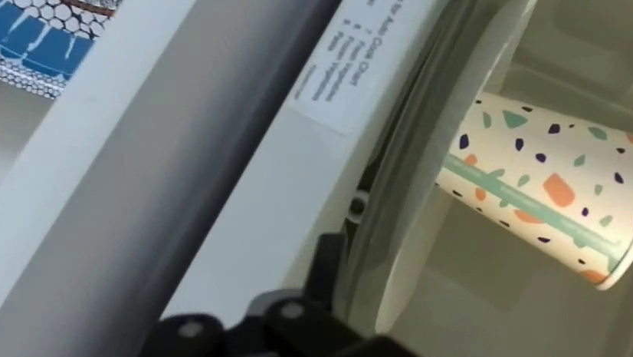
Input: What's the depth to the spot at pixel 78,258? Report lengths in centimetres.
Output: Around 16.2 centimetres.
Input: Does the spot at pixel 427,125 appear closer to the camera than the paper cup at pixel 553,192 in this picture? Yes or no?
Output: Yes.
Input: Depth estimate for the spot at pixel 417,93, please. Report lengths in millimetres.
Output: Around 219 millimetres.
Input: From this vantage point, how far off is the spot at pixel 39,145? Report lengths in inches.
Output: Around 6.0 inches.
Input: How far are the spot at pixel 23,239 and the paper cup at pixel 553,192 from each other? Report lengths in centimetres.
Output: Around 22.7 centimetres.
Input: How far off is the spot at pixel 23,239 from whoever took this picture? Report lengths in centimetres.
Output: Around 14.8 centimetres.
